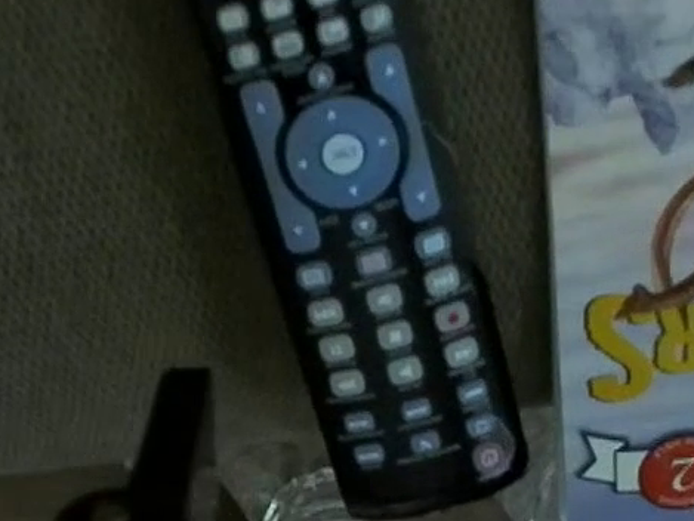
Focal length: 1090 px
Give me the depth of the spot at (598, 363). 29.2 cm.
Give me the depth of the spot at (647, 191). 27.4 cm.
Give me the depth of the spot at (360, 390). 26.0 cm.
Give me the depth of the spot at (466, 46). 26.0 cm.
Give me the depth of the spot at (452, 453). 26.9 cm.
Give me the depth of the spot at (571, 382). 29.4 cm.
Depth reading at the spot at (601, 465)? Roughly 30.6 cm from the viewpoint.
I need the actual distance from the spot at (571, 382) to the spot at (598, 363), not the on-screen one. Best guess: 0.9 cm.
